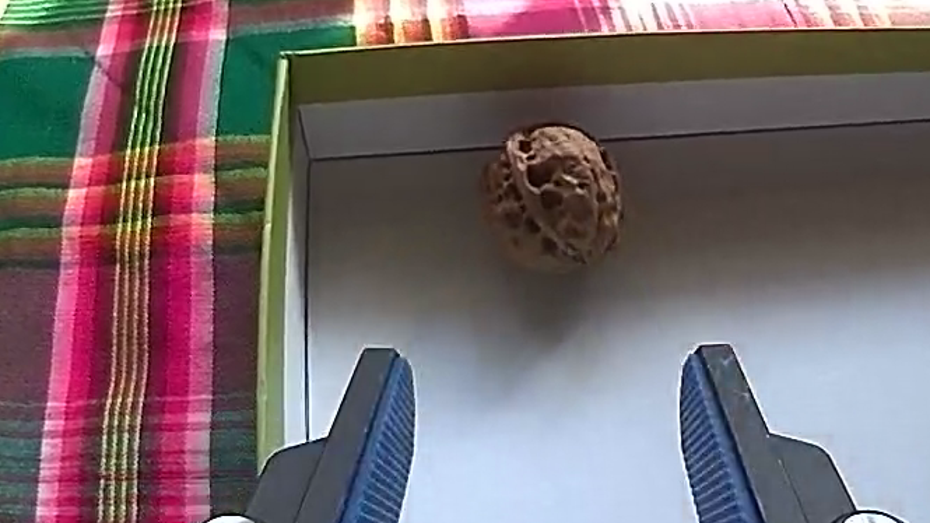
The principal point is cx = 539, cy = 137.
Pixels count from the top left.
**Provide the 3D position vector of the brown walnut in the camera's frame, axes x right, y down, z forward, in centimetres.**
(0.1, 0.9, 16.9)

